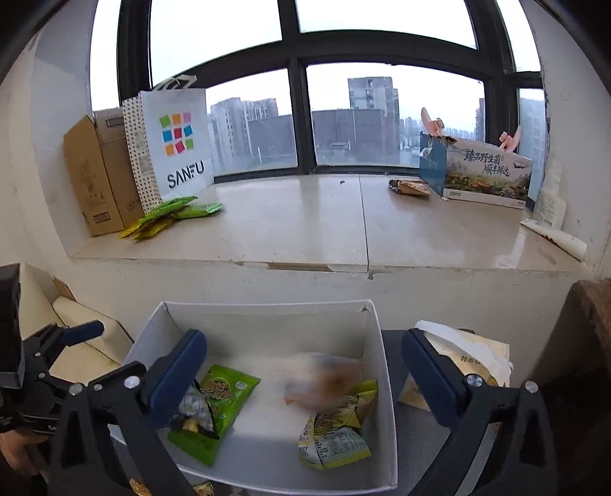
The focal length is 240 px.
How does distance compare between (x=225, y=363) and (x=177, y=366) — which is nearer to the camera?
(x=177, y=366)

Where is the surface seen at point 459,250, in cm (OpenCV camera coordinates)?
(24.9, -2.2, 30.9)

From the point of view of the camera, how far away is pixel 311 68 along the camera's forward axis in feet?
1.913

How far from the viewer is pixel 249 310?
281mm

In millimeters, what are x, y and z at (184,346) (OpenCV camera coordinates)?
(-50, 35, 87)

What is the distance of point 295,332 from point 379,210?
0.308 meters

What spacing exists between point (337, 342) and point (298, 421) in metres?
0.117

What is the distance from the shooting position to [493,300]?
280 millimetres

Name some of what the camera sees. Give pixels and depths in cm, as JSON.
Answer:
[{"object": "yellow packet", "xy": [336, 431], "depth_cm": 17.8}, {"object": "white box", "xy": [385, 382], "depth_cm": 17.3}, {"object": "green snack packet", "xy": [225, 389], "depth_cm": 28.1}, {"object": "motion-blurred pale packet", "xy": [325, 378], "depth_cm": 29.1}]

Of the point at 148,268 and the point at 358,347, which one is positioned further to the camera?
the point at 148,268

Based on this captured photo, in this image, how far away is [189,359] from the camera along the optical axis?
87 millimetres

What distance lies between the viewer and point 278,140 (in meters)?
0.764

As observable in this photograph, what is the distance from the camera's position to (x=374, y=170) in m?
0.724

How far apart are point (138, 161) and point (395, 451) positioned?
0.820 meters

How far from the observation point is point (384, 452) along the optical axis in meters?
0.141

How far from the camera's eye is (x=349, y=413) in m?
0.187

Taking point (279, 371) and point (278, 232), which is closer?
point (279, 371)

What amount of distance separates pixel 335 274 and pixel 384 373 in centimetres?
16.1
